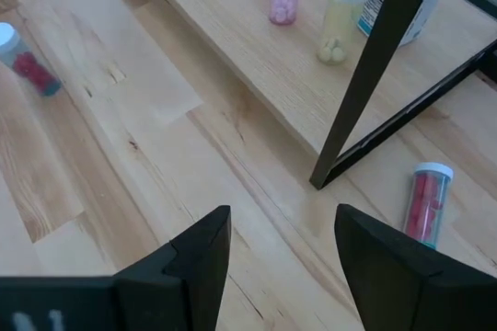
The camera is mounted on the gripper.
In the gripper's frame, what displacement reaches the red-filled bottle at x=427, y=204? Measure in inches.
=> Go 4.5 in right, 1.8 in down and 3.8 in forward.
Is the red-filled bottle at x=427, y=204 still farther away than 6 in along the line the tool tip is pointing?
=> no
